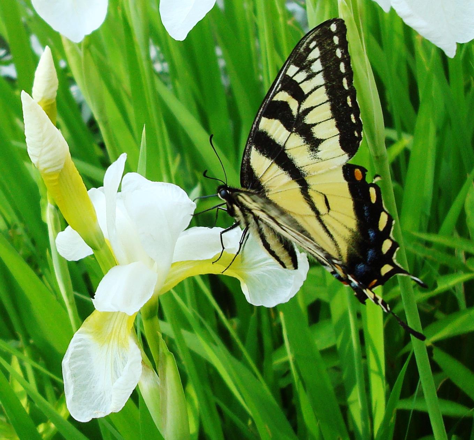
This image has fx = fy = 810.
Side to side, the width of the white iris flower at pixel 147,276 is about 2.4 inches.
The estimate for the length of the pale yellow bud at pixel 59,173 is 1.7 inches.
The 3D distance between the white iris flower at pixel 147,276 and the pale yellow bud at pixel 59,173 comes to 1.3 inches.
